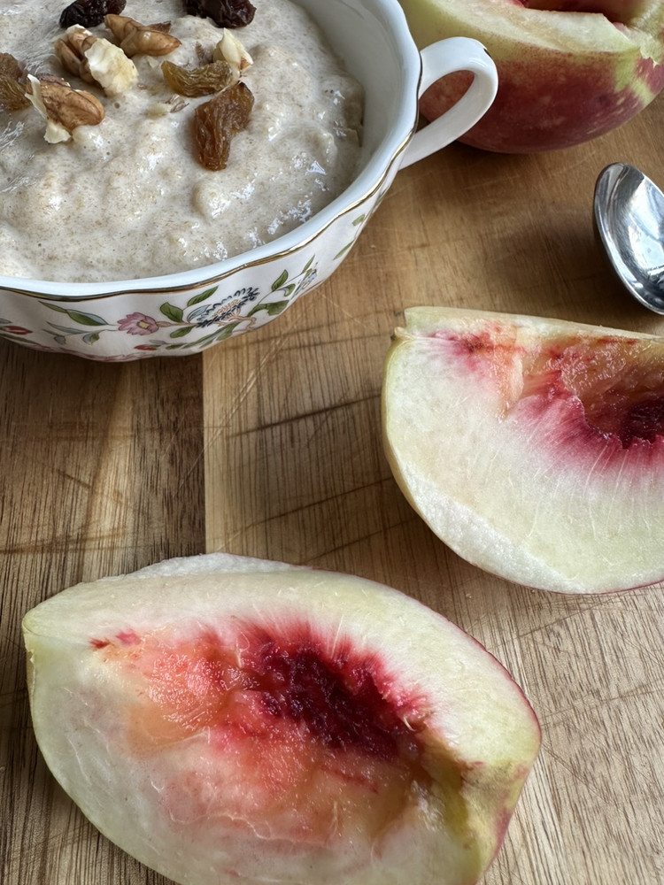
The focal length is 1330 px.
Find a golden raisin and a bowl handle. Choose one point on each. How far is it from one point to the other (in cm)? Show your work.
Golden raisin: at (221, 124), depth ≈ 24.4 cm
Bowl handle: at (465, 105), depth ≈ 25.6 cm
Gap in the image plane ≈ 4.6 cm
Depth gap = 25.6 - 24.4 = 1.2 cm
Distance = sqrt(gap in the image plane^2 + depth gap^2) = sqrt(4.6^2 + 1.2^2) = 4.8 cm
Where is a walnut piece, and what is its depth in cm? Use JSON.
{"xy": [96, 60], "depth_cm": 24.6}
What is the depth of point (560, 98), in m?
0.278
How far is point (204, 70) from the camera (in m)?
0.251
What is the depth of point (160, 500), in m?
0.251
